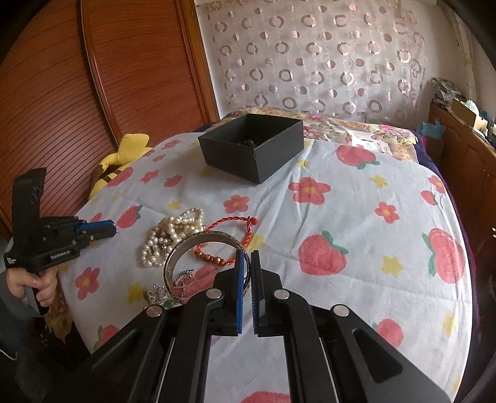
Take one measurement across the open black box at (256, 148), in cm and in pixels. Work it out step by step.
Actual size: about 16.6 cm
Edge pixels: (199, 144), (299, 152)
Size in the image = sqrt((299 - 199)^2 + (152 - 144)^2) = 100 px
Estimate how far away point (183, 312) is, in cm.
6.5
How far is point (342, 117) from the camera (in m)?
1.662
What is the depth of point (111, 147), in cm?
73.2
